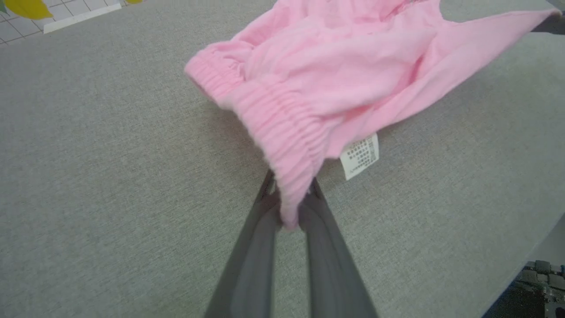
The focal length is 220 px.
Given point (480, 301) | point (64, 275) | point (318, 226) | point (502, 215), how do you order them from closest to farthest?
point (318, 226) → point (64, 275) → point (480, 301) → point (502, 215)

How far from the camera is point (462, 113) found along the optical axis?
21.2cm

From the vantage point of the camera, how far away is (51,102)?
19.0 centimetres

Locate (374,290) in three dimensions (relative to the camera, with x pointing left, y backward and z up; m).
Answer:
(-0.066, -0.149, -0.099)

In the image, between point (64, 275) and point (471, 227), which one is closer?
point (64, 275)

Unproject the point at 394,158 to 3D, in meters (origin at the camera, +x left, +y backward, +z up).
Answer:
(-0.098, -0.186, -0.007)

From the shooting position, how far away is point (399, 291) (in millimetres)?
151

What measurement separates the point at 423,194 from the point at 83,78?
0.331 metres

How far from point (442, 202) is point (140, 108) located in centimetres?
27.2

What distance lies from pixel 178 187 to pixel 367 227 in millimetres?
146

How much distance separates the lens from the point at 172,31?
0.788 ft

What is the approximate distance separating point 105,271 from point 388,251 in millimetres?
198

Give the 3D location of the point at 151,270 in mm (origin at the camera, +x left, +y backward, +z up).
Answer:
(87, -141, -80)

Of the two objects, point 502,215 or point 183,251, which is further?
point 502,215

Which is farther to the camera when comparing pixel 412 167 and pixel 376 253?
pixel 412 167

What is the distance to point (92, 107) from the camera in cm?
18.8

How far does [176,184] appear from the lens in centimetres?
16.3

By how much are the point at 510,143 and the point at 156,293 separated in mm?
335

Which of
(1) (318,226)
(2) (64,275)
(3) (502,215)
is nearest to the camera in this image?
(1) (318,226)

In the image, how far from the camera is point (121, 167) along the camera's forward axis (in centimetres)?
16.6

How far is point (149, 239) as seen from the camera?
0.148 m

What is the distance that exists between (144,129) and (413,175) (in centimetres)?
23.1

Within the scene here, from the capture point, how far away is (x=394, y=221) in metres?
0.166
